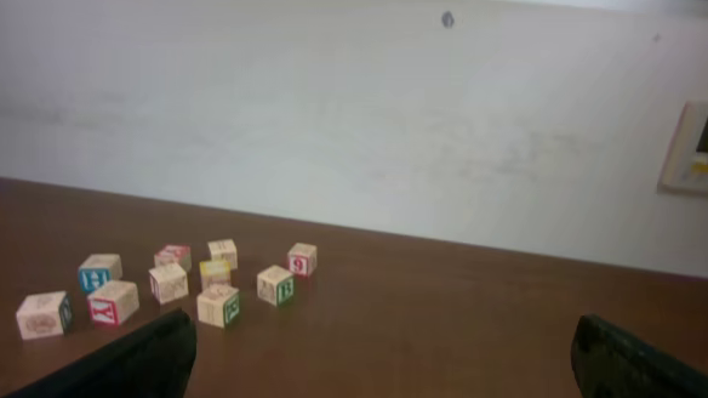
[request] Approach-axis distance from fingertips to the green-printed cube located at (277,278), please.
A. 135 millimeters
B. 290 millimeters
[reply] B
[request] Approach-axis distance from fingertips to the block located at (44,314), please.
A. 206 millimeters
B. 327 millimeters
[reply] A
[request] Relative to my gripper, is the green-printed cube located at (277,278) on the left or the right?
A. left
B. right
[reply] A
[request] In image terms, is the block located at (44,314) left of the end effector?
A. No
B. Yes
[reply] B
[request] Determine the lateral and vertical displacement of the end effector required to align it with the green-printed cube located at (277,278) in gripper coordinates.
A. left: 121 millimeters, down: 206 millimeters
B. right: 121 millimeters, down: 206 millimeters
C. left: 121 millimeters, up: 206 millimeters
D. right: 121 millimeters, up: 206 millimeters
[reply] A
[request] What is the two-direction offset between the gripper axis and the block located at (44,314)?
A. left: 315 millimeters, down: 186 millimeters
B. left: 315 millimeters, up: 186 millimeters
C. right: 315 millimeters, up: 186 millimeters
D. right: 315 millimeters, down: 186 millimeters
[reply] A
